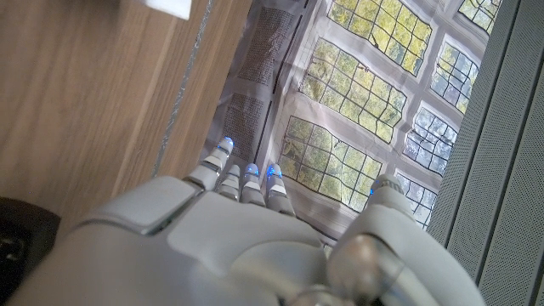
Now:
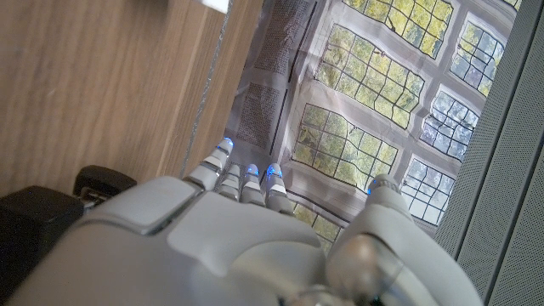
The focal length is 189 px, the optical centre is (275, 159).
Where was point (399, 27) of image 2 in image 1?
[381, 44]
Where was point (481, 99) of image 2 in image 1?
[459, 115]
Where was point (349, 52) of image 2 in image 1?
[334, 66]
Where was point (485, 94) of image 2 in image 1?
[463, 112]
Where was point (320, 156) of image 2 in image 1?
[305, 170]
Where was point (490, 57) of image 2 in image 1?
[466, 76]
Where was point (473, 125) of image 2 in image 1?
[453, 141]
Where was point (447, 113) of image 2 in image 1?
[428, 129]
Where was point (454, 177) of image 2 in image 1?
[436, 191]
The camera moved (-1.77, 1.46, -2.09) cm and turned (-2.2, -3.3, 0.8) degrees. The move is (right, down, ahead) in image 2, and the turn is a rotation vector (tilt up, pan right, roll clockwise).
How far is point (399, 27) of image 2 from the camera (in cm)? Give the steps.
In image 1: (381, 44)
Lens distortion: small, but non-square pixels can throw off triangulation
Depth by eye ≈ 56.2 cm
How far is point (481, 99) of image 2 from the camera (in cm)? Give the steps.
In image 1: (459, 115)
Lens distortion: small
Without the rotation = (459, 115) rotated by (2.2, 3.3, -0.8) degrees = (483, 101)
Parallax in x = 483 - 481 = 2 px, too small to triangulate
Depth by eye ≈ 64.3 cm
